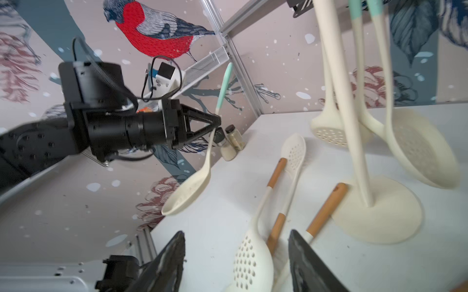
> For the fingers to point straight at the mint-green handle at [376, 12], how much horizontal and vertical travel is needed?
Right by 13.4cm, up by 12.3cm.
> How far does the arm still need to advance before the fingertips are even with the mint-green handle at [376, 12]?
Around 13.2cm.
